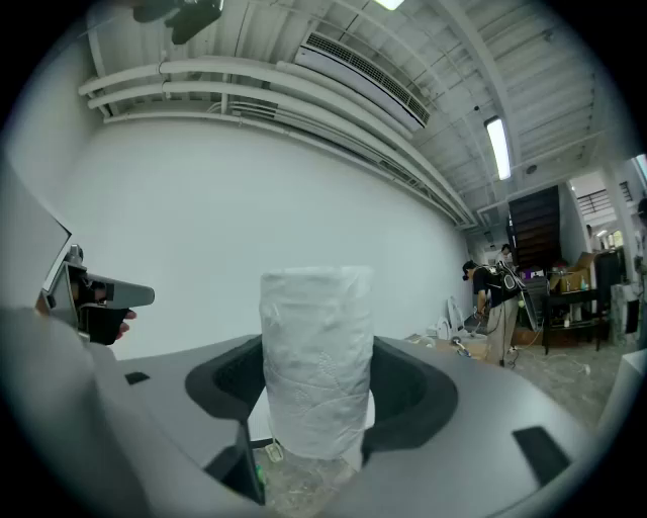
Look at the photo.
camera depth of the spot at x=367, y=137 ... 44.8 inches
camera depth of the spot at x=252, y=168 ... 38.3 inches
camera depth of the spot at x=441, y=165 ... 67.3 inches
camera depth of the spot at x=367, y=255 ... 52.7 inches
